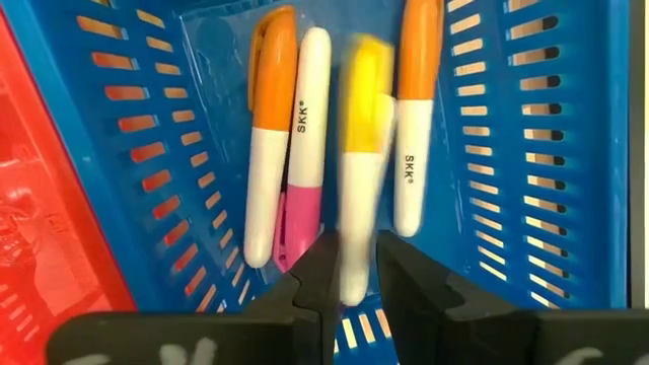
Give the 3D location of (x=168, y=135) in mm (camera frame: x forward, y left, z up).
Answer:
(89, 42, 13)

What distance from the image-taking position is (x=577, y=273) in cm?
9.4

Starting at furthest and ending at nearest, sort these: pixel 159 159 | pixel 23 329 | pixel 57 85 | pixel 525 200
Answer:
pixel 23 329 → pixel 525 200 → pixel 159 159 → pixel 57 85

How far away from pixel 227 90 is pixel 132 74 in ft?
0.124

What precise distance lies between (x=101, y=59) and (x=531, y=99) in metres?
0.107

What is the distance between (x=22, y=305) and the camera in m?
0.124

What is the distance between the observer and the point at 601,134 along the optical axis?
0.251 feet

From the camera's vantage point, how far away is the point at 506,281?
0.122 metres

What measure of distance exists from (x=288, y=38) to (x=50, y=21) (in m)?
0.063

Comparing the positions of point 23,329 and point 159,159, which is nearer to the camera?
point 159,159

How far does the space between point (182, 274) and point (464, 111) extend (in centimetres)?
10.3

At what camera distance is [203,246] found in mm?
95

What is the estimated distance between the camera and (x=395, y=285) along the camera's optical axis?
0.274 ft

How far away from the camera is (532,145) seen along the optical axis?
95mm

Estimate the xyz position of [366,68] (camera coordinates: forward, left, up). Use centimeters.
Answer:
(10.3, -1.3, 3.6)

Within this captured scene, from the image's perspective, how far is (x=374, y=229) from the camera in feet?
0.366

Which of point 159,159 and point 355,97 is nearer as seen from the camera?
point 159,159

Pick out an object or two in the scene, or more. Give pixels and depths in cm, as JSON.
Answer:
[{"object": "blue basket", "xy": [507, 152], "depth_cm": 10.4}]
